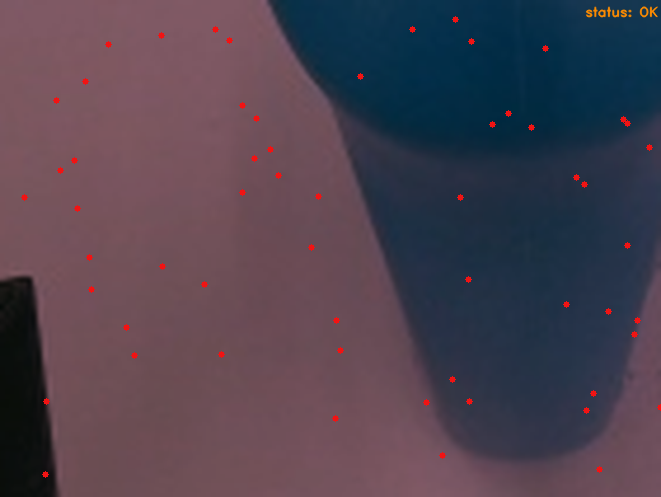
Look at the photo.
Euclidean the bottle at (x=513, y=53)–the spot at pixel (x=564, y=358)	0.081 m
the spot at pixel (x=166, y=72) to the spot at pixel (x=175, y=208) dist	0.042 m
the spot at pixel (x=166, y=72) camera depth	0.289 m
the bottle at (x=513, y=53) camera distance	0.090 m
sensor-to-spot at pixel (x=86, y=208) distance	0.277 m
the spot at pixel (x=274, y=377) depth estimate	0.250 m
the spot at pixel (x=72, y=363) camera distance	0.261 m
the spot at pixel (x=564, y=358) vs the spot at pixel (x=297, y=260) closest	the spot at pixel (x=564, y=358)
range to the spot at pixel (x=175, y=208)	0.273 m
